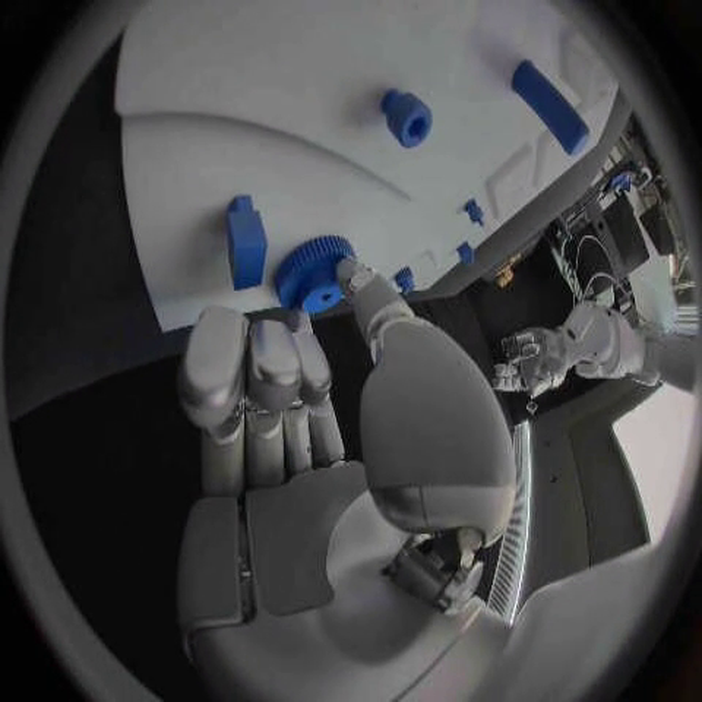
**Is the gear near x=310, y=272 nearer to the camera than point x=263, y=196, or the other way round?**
Point x=263, y=196.

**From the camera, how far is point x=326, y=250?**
11.9 centimeters.

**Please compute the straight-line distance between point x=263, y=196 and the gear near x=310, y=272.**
5.8 centimeters.

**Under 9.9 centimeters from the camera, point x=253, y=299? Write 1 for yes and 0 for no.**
0

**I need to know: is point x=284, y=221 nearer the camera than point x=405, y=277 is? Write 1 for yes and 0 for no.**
1

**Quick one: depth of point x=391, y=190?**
10.3 centimeters.

